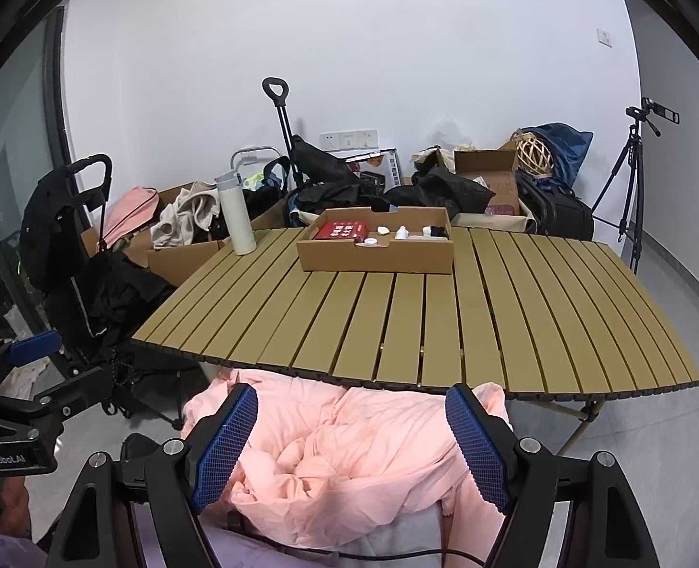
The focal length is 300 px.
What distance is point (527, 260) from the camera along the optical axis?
574 mm

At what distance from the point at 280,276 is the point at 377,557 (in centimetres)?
54.8

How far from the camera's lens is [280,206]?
1149 millimetres

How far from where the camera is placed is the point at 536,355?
1.165 feet

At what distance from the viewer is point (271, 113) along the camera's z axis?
3.794 ft

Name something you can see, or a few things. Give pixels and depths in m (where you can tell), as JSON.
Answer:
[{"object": "tripod", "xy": [635, 174]}, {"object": "folding slatted camping table", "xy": [453, 318], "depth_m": 0.445}]

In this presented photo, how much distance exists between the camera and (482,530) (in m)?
0.162

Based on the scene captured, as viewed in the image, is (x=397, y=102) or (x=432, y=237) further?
(x=397, y=102)

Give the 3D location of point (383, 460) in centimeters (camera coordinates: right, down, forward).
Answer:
(2.5, 13.0, 19.0)

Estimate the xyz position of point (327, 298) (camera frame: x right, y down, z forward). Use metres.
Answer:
(-0.040, 0.026, 0.526)

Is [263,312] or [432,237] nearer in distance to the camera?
[263,312]

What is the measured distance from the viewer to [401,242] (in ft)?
1.786

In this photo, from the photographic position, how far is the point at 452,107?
39.16 inches

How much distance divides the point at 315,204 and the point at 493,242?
0.556 meters

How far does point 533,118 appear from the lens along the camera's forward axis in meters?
0.908

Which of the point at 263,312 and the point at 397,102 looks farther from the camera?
the point at 397,102

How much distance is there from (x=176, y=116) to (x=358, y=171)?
3.487 feet

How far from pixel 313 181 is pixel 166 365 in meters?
0.824
